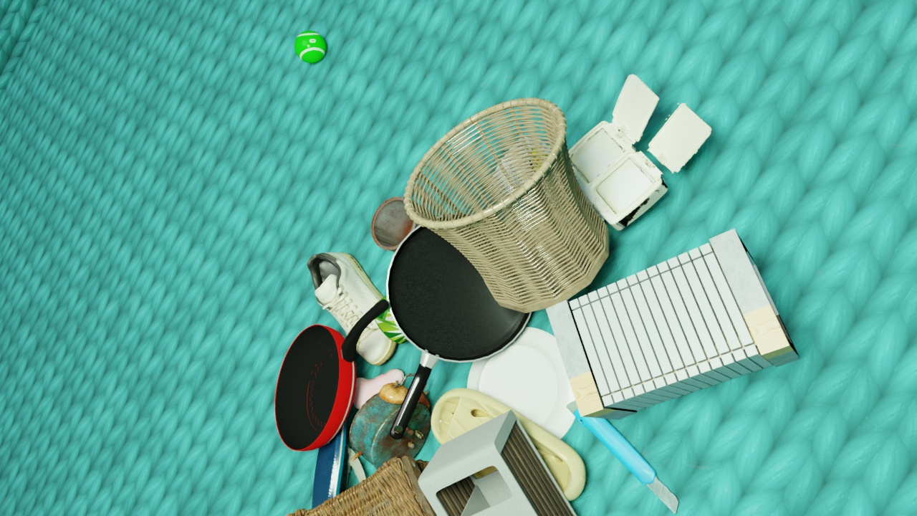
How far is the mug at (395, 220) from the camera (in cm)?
110.7
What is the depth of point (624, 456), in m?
0.882
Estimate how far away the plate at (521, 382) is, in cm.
98.8
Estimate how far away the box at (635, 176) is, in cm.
91.2
